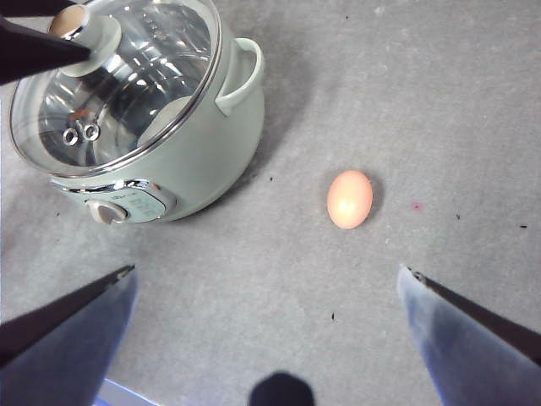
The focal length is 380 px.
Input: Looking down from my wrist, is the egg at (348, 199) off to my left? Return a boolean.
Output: false
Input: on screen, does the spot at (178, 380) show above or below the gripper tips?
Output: below
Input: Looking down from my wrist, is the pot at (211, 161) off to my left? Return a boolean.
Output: true
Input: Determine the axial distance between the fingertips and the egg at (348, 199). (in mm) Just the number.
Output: 219
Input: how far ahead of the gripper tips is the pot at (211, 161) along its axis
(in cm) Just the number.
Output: 24.6
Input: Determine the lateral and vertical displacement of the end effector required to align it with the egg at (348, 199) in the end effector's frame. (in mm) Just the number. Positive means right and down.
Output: [68, 55]
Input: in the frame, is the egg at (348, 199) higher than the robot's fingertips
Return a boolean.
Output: true
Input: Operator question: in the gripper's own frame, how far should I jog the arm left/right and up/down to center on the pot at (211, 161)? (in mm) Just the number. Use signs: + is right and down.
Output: [-63, 25]
